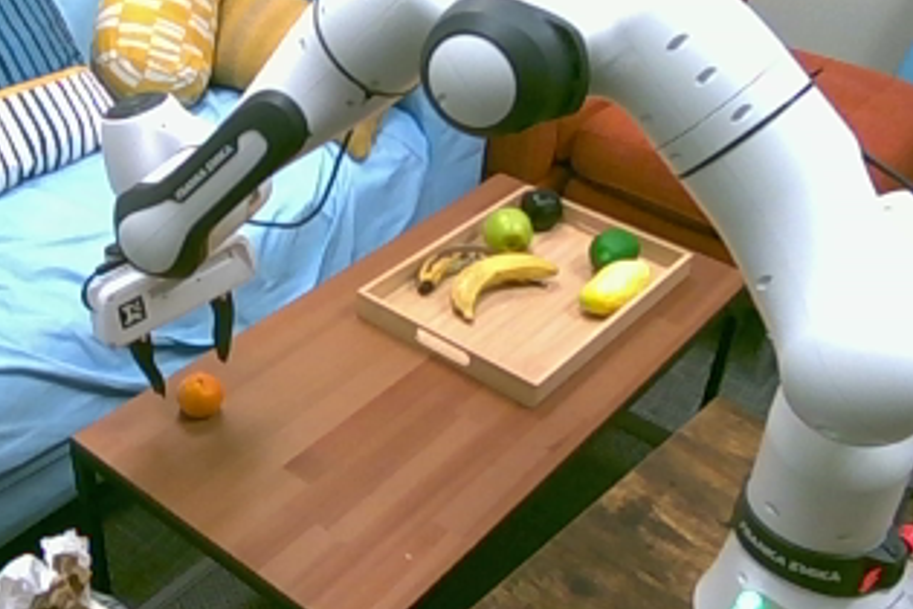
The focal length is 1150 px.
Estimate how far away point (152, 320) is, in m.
1.262
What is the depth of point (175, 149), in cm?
114.1
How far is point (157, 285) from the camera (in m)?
1.251
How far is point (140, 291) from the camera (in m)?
1.239
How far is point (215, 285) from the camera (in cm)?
129.7
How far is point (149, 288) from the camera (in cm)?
124.5
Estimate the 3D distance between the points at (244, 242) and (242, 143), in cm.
31.8
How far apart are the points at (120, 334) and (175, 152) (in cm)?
22.1
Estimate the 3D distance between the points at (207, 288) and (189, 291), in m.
0.023
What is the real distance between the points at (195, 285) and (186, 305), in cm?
2.5
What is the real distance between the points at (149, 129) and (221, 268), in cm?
21.5
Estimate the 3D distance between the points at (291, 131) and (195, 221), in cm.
13.7
